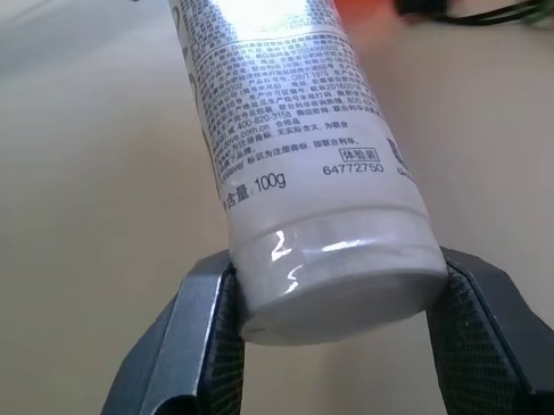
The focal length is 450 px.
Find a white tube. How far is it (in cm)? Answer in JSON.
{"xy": [336, 252], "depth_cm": 7.2}
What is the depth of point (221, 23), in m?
0.103
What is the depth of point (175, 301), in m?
0.071
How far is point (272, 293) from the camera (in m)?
0.073
